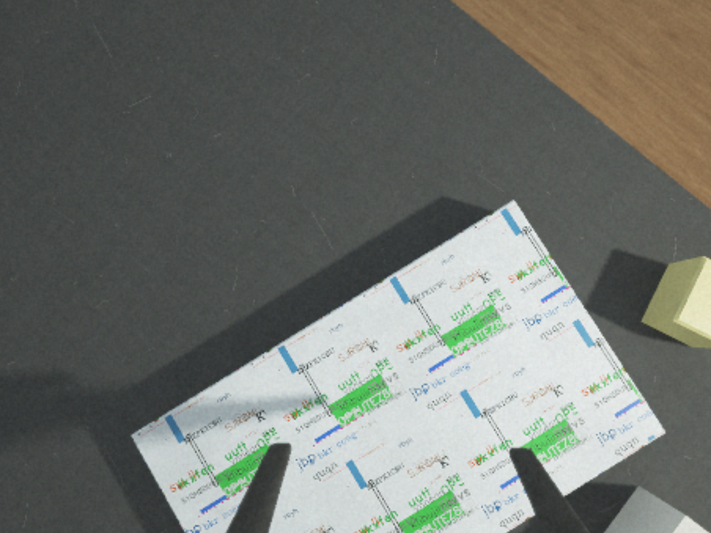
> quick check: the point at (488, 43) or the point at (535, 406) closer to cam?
Looks like the point at (535, 406).
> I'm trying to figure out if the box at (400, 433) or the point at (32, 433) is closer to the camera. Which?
The box at (400, 433), by the look of it.
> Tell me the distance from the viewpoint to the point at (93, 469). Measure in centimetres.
23.4 cm or so.
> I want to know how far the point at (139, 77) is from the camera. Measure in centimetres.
Somewhere near 25.9 cm.
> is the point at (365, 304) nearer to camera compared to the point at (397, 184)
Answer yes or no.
Yes
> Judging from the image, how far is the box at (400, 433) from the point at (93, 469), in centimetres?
About 15.3 cm.
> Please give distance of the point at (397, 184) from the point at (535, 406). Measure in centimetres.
Around 12.3 cm.
